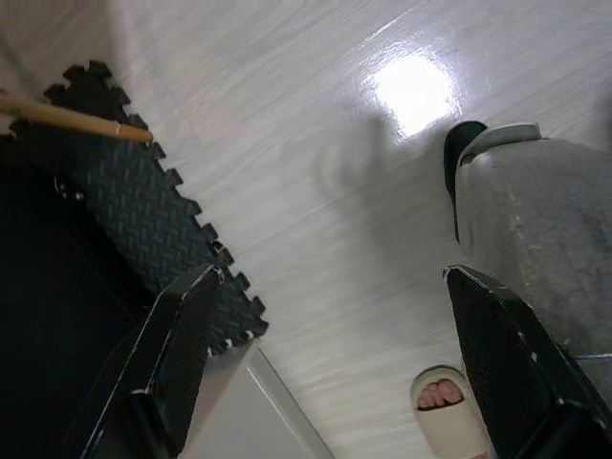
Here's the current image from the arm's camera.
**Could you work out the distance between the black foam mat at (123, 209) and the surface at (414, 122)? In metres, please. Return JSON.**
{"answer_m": 0.518}

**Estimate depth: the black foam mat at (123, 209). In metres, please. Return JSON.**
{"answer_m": 0.697}

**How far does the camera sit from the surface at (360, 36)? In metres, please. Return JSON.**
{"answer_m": 0.560}

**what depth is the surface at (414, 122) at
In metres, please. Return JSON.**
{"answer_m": 0.575}

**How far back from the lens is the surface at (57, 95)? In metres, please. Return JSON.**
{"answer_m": 0.662}

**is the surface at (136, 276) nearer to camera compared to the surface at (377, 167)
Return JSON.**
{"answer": false}

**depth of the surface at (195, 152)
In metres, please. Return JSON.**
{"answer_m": 0.657}

